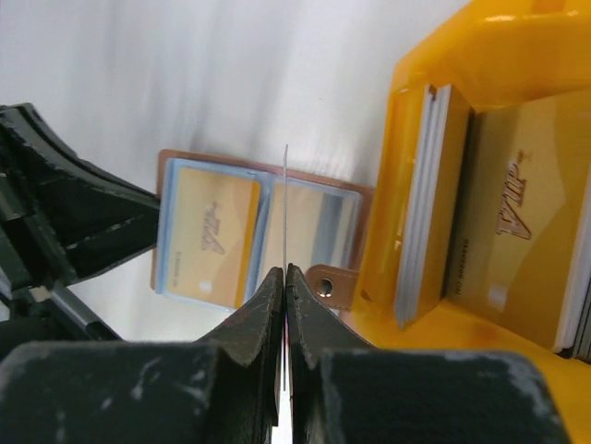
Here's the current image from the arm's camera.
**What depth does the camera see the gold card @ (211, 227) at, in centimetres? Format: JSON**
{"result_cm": 22.7}

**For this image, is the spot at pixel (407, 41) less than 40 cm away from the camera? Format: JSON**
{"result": true}

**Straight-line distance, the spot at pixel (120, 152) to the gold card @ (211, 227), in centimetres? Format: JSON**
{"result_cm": 15.6}

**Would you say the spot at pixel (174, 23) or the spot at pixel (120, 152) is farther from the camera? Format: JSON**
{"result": "spot at pixel (120, 152)"}

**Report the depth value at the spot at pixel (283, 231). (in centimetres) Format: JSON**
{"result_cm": 21.2}

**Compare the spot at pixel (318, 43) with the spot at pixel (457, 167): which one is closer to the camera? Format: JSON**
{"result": "spot at pixel (457, 167)"}

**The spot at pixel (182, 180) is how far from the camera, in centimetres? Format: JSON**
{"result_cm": 22.7}

